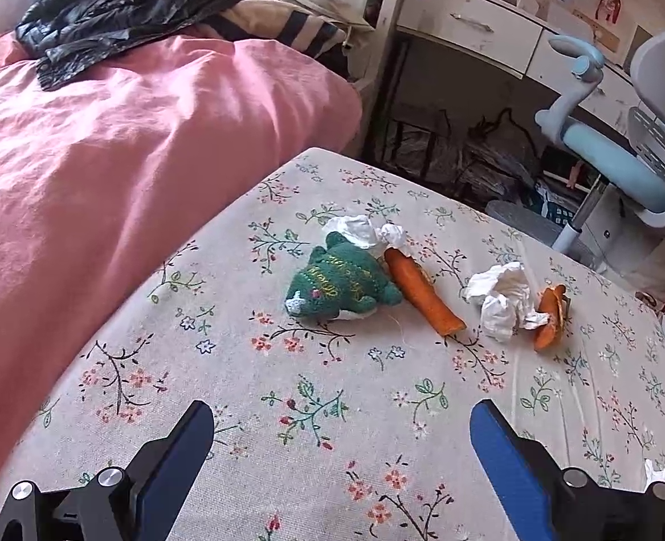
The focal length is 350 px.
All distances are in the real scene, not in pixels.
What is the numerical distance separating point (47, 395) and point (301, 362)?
14.6 cm

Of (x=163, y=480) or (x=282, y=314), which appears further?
(x=282, y=314)

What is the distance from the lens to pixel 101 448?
4.77 inches

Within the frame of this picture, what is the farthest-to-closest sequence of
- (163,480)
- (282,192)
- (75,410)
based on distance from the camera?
(282,192) > (75,410) > (163,480)

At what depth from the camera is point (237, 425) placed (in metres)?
0.150

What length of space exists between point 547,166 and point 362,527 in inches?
66.66

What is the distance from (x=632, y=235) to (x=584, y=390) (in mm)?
894

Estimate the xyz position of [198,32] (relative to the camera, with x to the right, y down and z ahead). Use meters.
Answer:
(-0.222, -0.403, 0.458)

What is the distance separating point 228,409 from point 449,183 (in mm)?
1356

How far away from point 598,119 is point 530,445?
1.224m

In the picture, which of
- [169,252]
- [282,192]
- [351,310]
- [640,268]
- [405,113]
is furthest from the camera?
[405,113]

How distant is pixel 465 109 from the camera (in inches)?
54.55

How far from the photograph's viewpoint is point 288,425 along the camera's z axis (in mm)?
157

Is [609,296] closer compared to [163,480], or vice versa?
[163,480]

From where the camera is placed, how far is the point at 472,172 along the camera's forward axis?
4.215ft

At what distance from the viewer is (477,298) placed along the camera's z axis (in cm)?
22.6

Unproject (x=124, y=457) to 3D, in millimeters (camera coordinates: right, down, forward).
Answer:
(-96, 81, 122)

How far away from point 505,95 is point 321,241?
149.2 cm

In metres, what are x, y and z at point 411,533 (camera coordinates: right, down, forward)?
(0.037, 0.120, 0.125)

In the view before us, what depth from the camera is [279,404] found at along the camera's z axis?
0.164 m

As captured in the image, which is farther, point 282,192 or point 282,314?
point 282,192

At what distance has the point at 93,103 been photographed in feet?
0.894

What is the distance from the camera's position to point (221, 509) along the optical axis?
0.118 meters
